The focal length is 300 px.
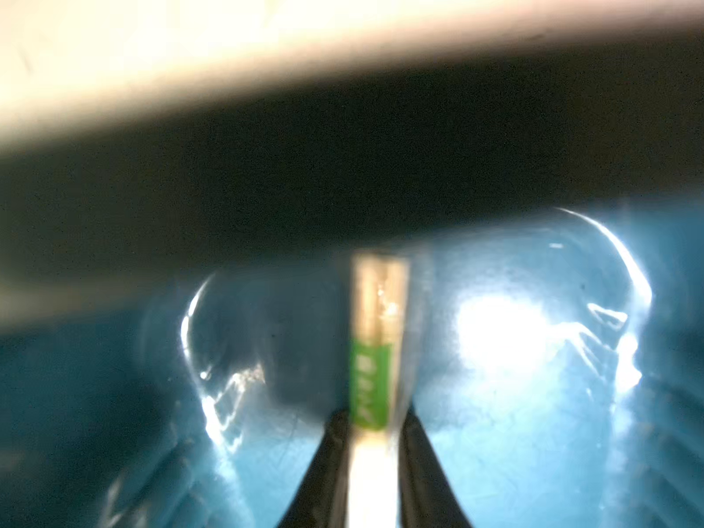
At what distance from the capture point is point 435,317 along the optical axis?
0.248 ft

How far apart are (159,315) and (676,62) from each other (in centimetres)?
12.8

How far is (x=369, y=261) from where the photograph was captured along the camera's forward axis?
7.1cm

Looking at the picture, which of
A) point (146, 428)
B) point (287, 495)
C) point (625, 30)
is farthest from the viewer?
point (287, 495)

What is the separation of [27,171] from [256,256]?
5.5 centimetres

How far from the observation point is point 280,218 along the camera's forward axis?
0.237ft

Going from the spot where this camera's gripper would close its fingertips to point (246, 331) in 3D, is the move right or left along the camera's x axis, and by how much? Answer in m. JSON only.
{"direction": "left", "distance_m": 0.036}

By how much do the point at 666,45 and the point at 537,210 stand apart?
0.127 feet

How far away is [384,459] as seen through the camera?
8.5 centimetres

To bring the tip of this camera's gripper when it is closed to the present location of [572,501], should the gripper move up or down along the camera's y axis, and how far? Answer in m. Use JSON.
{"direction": "down", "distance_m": 0.026}

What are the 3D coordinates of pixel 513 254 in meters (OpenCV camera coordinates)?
(0.039, -0.002, 0.069)

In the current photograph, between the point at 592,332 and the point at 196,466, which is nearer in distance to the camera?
the point at 592,332

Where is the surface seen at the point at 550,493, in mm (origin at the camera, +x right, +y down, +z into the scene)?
(67, 72, 93)

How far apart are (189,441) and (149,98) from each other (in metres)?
0.087

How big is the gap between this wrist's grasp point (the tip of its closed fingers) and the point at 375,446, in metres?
0.011

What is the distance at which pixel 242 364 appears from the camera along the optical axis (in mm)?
85

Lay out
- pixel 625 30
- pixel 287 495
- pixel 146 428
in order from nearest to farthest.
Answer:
pixel 625 30, pixel 146 428, pixel 287 495

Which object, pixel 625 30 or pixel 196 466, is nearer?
pixel 625 30

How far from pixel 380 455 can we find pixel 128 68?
10.8 cm

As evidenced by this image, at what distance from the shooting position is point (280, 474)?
9.9cm

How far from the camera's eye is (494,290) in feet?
0.237

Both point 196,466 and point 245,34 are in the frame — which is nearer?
point 245,34

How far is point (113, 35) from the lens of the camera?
66 millimetres

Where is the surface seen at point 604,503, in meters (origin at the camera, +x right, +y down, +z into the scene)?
(0.086, 0.076, 0.093)

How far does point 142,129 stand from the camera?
0.071 meters

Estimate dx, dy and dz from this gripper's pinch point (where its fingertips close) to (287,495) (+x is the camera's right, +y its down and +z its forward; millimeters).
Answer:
(-30, 23, 7)

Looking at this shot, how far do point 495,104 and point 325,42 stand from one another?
0.125 ft
